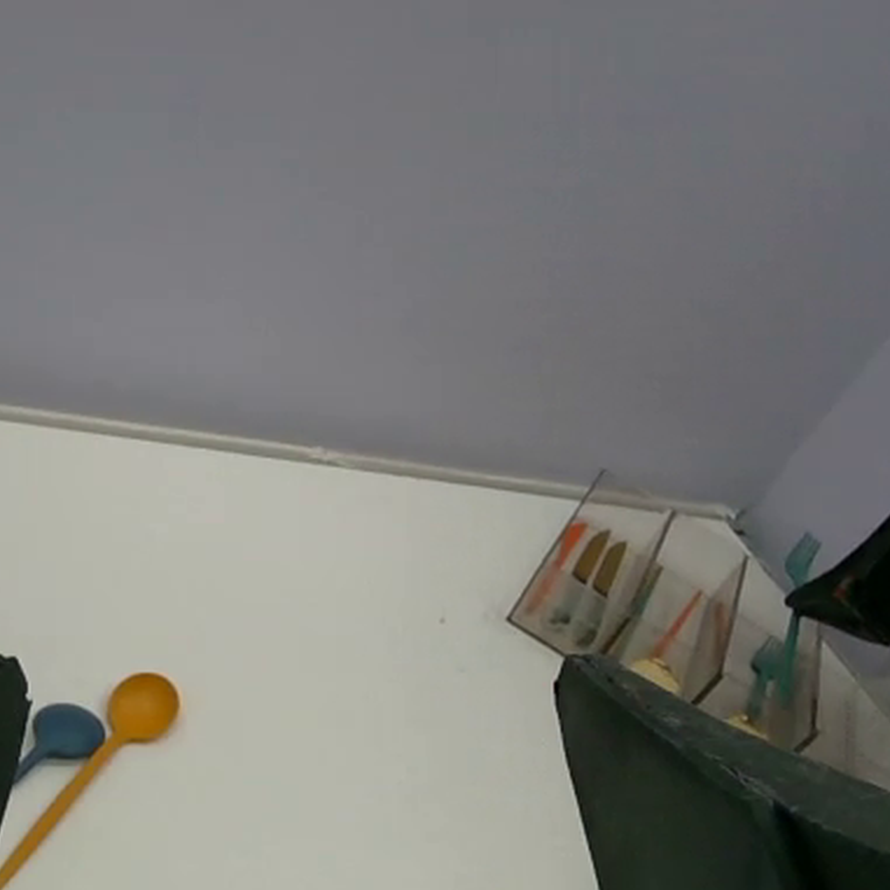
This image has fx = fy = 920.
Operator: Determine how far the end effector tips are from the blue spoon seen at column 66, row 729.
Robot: Looks like 404 mm.
